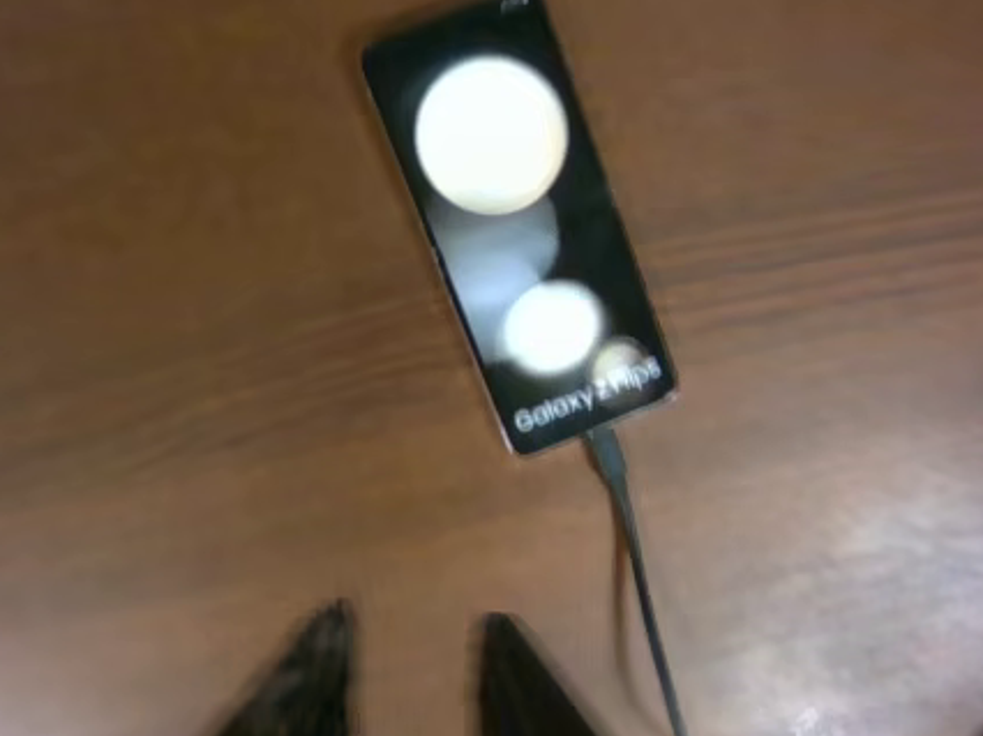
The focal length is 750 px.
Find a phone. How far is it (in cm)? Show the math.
Location: (469, 84)
Edges: (434, 253), (608, 186)
Apparent span = sqrt((608 - 434)^2 + (253 - 186)^2) = 186 px
Physical span: about 7.0 cm
Distance = focal length * physical span / apparent span = 750 * 7.0 / 186 = 28.2 cm
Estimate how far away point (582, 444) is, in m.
0.30
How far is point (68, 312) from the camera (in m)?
0.28
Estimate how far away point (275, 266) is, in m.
0.28
